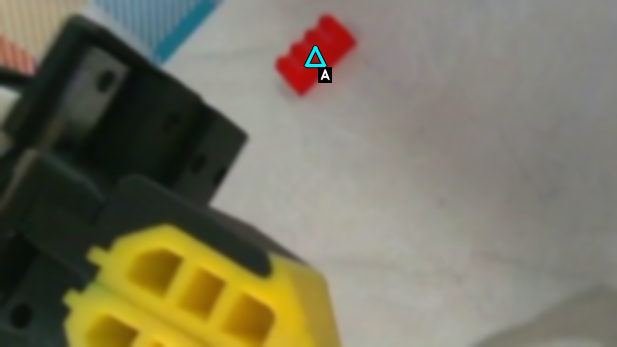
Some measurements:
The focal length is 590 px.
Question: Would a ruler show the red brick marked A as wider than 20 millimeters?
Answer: yes

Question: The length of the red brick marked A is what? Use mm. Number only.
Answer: 63

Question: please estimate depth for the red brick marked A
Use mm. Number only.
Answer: 473

